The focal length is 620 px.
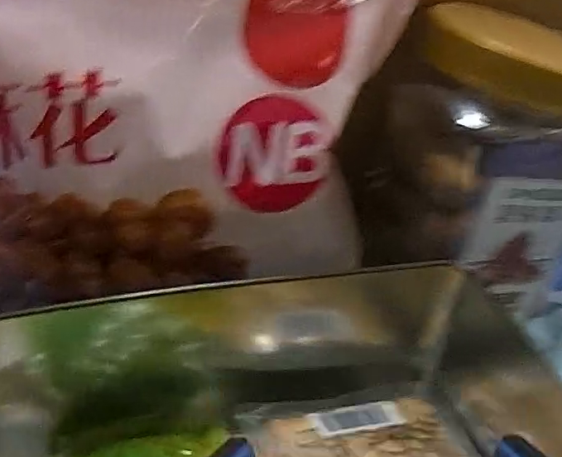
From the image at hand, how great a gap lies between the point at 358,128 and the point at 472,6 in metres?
0.090

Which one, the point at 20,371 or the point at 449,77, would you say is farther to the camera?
the point at 449,77

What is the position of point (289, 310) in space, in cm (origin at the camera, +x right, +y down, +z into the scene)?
(0.3, 2.9, 22.1)

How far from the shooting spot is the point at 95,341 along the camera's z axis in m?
0.199

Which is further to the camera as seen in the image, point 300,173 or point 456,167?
point 456,167

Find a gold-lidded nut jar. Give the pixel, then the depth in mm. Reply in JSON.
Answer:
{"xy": [501, 152], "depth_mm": 242}

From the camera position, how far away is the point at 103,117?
0.672ft

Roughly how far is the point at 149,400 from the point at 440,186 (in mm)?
147

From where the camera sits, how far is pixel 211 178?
22.1 centimetres

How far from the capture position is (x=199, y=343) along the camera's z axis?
21.4 cm

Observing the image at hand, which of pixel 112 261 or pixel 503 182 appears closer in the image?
pixel 112 261

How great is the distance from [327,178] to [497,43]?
3.58 inches

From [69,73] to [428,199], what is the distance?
0.157m

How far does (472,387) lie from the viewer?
234 millimetres

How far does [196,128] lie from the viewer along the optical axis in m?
0.215

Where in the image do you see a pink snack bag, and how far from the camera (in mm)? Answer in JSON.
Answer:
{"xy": [121, 69], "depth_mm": 204}

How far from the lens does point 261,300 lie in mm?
215

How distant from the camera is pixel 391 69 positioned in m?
0.272

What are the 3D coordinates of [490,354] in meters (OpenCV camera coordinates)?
(0.079, 0.048, 0.222)
